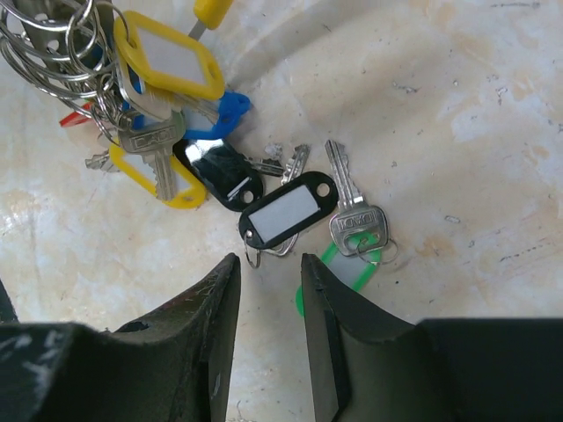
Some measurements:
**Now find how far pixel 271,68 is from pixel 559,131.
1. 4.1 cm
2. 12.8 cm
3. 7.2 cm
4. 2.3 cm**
2.

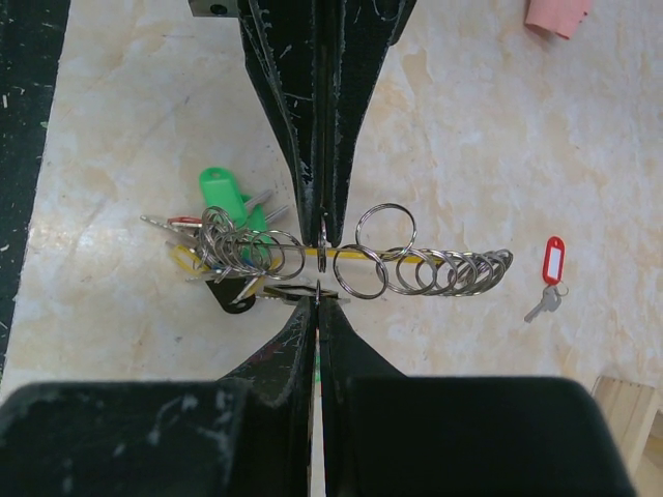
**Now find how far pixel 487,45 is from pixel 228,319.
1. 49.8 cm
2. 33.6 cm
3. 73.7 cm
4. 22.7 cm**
2.

